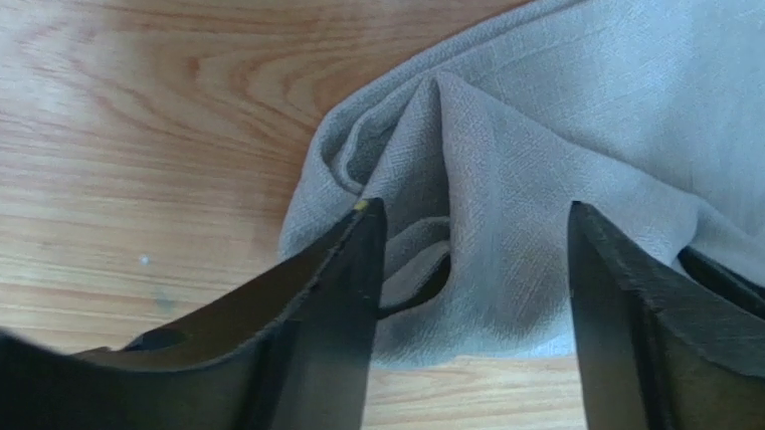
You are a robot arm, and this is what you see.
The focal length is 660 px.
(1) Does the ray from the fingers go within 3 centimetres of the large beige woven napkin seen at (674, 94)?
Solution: nope
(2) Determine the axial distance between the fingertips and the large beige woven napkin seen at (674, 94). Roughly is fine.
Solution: The large beige woven napkin seen at (674, 94): 6 centimetres.
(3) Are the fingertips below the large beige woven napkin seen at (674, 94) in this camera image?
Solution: Yep.
